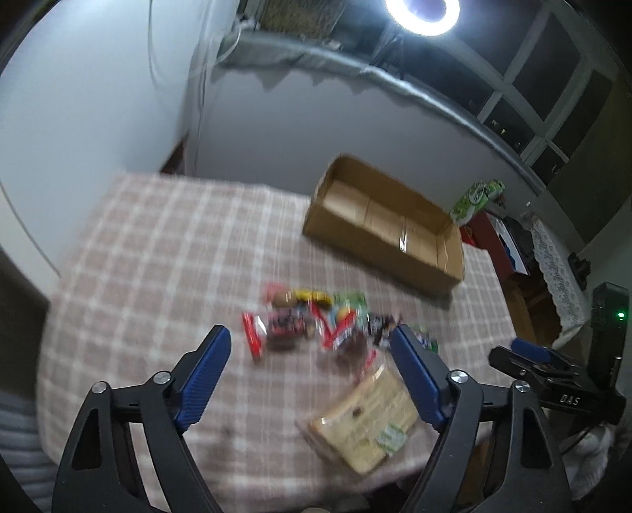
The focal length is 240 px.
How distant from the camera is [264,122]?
0.65 m

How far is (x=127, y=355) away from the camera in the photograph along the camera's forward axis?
184 mm

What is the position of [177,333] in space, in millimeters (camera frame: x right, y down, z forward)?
(-141, 74, 219)

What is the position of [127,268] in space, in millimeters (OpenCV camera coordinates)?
(-223, 7, 233)

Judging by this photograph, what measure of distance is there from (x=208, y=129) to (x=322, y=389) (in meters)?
0.77

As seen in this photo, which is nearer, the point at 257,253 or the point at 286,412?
the point at 286,412

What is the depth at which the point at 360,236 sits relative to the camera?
310 mm

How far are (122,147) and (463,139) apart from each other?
0.98 meters

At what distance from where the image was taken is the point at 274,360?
23.8 centimetres

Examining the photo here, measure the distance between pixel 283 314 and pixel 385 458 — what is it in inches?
8.13

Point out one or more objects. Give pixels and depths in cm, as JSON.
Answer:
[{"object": "pink checked tablecloth", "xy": [158, 253], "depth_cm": 25.9}]

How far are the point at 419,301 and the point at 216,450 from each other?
1.100 feet

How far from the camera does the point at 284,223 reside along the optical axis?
0.35 m

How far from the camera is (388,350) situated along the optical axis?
0.28 metres

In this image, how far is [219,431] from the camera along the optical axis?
6.99 inches

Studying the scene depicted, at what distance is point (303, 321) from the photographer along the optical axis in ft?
0.78

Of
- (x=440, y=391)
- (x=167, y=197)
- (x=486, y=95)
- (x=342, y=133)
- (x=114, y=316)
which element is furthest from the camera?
(x=486, y=95)

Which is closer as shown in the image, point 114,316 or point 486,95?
point 114,316
